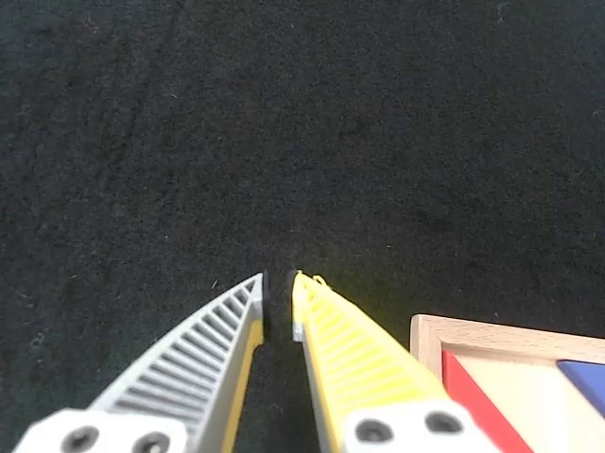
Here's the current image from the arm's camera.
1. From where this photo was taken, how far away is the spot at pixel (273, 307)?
0.176 m.
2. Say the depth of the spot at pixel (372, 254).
0.191 m.
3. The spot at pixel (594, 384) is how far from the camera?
0.177 m.
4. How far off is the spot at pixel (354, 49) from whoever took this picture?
0.237 m.
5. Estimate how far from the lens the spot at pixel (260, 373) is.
0.166 m.
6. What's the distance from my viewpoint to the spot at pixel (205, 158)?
0.199 m.
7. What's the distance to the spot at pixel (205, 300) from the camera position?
0.174 m.
